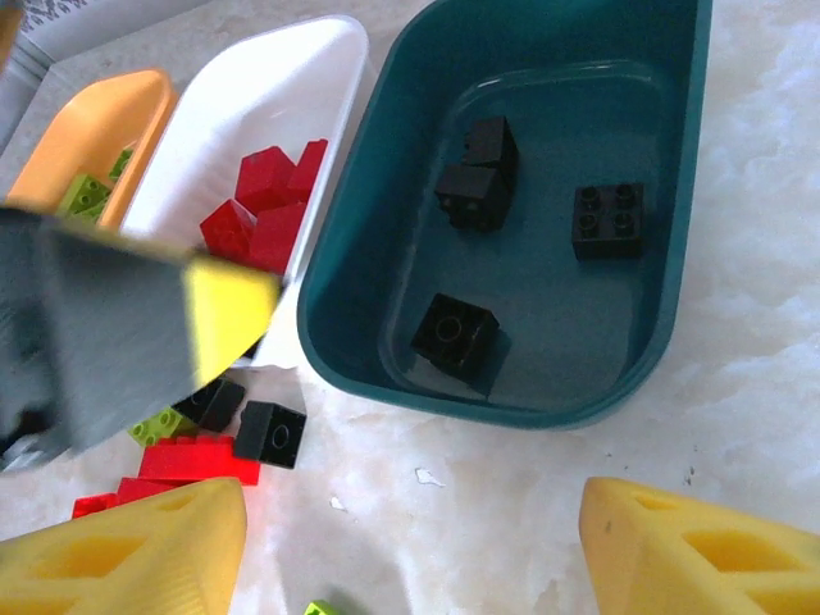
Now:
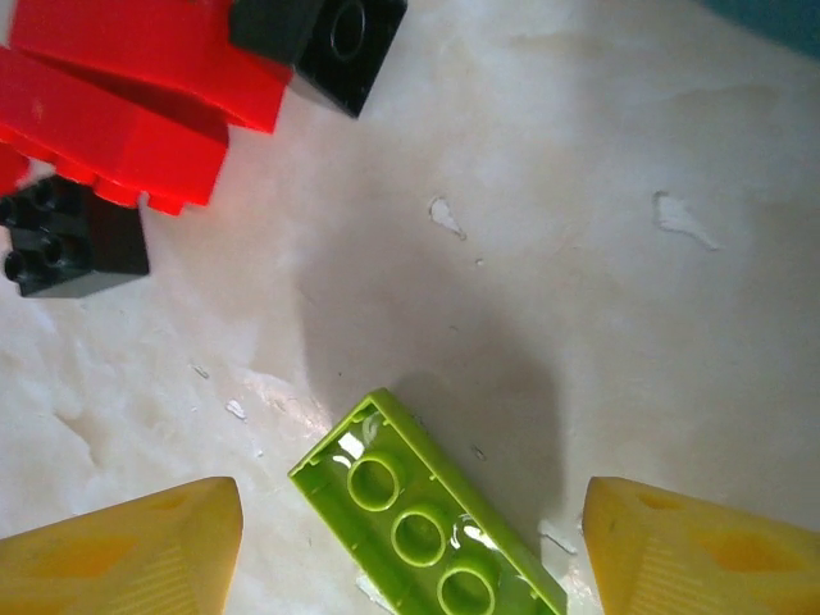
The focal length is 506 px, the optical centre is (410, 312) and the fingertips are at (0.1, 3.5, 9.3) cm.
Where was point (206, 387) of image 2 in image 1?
out of view
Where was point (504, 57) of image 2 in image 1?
[346, 428]
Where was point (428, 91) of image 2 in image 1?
[320, 449]
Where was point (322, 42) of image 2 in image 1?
[269, 446]
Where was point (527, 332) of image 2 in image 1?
[381, 549]
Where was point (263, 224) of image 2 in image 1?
[256, 532]
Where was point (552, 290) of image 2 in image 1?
[387, 525]
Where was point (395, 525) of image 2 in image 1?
out of view
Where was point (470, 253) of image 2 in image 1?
[351, 517]
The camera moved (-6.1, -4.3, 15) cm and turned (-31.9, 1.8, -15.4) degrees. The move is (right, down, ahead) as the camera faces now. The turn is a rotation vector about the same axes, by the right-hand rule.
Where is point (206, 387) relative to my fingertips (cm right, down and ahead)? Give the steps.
Match in image 1: out of view, so can't triangulate
Depth by eye: about 14.8 cm
Right of the camera = (x - centre x) * depth / focal length = (206 - 410) * 14.8 / 506 = -6.0 cm
Down from the camera = (y - centre y) * depth / focal length = (387 - 312) * 14.8 / 506 = 2.2 cm
Offset = (right, down, depth) - fingertips = (-6.0, 2.2, 14.8) - (0.1, 3.5, 9.3) = (-6.1, -1.3, 5.5) cm
Between the fingers? no
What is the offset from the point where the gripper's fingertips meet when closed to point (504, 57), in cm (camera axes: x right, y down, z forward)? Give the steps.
Match in image 1: (346, 428)
Lens distortion: small
Without the rotation = (346, 428) rotated by (31.9, -1.8, 15.4) degrees = (337, 116)
Shift in x = 337 - 504 = -167 px
Pixels from centre = 337 - 410 = -73 px
Depth = (focal length * move right - pixels from centre * move ahead) / shift = (506 * (-6.1) - (-73) * 15) / (-167) = (-3086.6 - (-1095)) / (-167) = -1991.6 / (-167) = 11.9 cm
Right of the camera = (x - centre x) * depth / focal length = (504 - 410) * 11.9 / 506 = 2.2 cm
Down from the camera = (y - centre y) * depth / focal length = (57 - 312) * 11.9 / 506 = -6.0 cm
Offset = (right, down, depth) - fingertips = (2.2, -6.0, 11.9) - (0.1, 3.5, 9.3) = (2.1, -9.5, 2.6) cm
Between the fingers? no
